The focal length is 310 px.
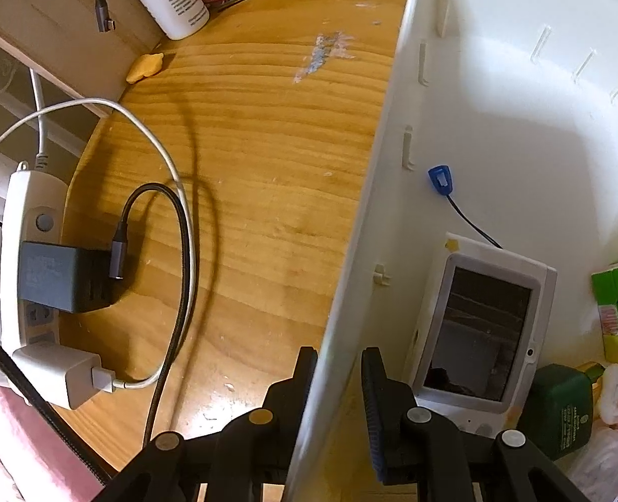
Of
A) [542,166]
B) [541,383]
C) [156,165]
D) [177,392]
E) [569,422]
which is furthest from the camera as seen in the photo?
[156,165]

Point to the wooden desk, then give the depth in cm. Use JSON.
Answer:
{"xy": [256, 154], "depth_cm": 36.7}

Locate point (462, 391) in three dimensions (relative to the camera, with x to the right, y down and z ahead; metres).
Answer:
(0.130, 0.118, 0.219)

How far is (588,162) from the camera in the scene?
0.881 ft

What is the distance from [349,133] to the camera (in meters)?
0.347

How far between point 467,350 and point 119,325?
1.420ft

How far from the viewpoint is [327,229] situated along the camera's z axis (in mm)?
331

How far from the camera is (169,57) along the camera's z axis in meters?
0.455

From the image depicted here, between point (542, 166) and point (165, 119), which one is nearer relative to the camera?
point (542, 166)

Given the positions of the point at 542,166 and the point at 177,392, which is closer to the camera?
the point at 542,166

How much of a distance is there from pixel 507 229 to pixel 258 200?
283mm

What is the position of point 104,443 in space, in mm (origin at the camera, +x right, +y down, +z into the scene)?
(-350, 302, 350)

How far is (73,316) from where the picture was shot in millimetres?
398

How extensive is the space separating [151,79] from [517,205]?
0.608 m

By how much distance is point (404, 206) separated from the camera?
311 mm

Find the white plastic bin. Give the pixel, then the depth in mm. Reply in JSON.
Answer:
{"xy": [512, 109], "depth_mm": 303}

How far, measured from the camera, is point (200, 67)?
1.398ft

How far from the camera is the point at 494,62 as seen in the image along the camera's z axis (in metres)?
0.319

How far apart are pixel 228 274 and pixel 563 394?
14.39 inches
